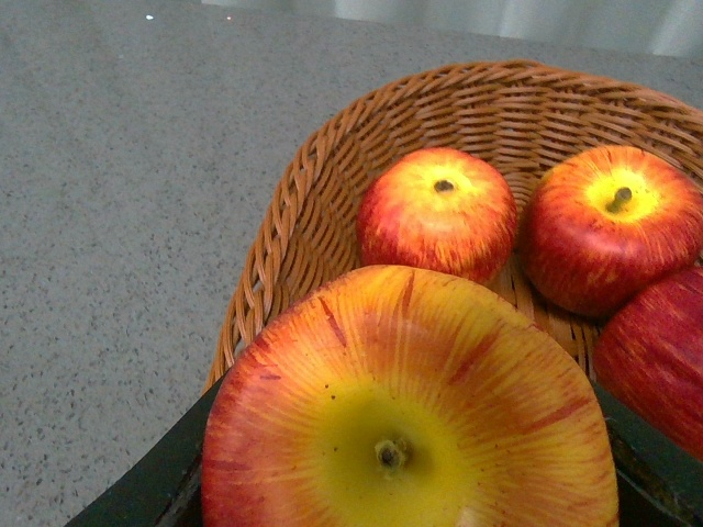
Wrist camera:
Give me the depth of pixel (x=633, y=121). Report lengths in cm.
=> Roughly 23.3 cm
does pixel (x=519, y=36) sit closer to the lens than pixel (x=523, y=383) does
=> Nope
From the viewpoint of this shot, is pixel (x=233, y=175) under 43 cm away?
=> Yep
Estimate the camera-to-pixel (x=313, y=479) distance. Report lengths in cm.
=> Roughly 6.0 cm
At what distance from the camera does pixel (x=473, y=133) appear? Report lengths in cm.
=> Roughly 25.9 cm
